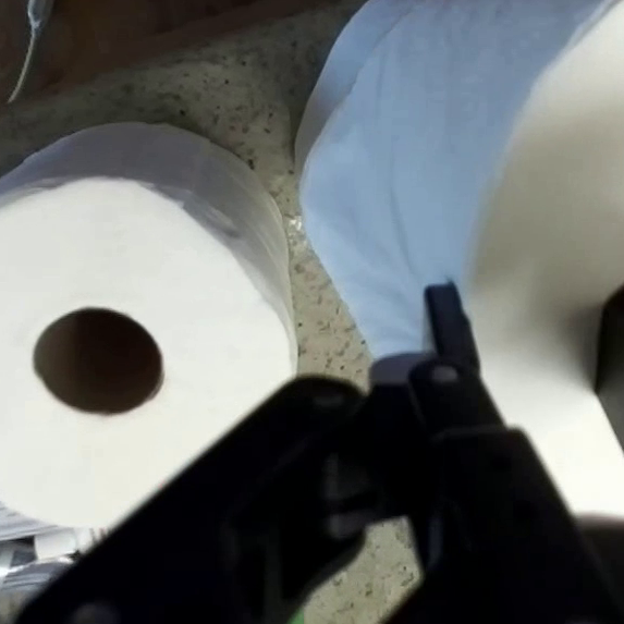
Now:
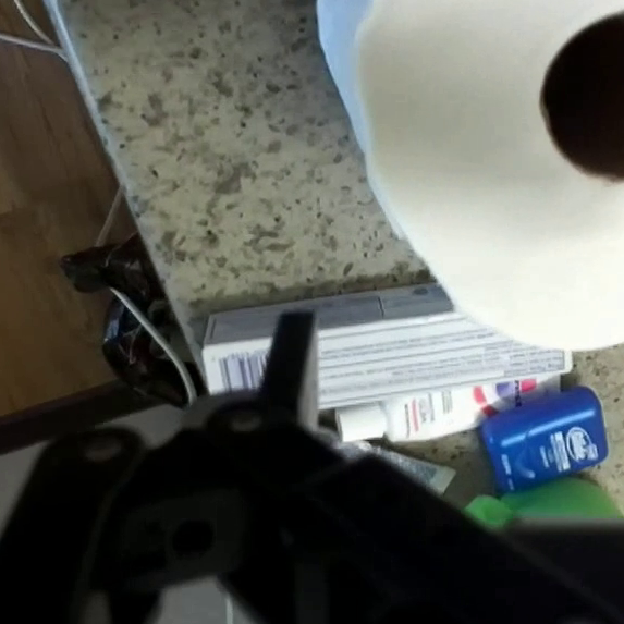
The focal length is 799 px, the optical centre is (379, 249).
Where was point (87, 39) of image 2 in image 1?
out of view
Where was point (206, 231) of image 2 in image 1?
out of view
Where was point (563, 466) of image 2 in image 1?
hidden
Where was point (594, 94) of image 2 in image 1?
[106, 342]
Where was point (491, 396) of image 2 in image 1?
hidden
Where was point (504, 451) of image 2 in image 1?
hidden
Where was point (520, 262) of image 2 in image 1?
[45, 473]
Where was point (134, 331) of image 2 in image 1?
hidden
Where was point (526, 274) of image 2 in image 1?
[52, 480]
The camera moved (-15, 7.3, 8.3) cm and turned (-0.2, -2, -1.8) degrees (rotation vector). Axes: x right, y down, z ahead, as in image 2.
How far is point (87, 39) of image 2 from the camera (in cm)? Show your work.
In image 1: out of view, so can't triangulate
Estimated depth: about 29.0 cm
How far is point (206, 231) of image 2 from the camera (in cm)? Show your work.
In image 1: out of view, so can't triangulate
Estimated depth: about 31.9 cm
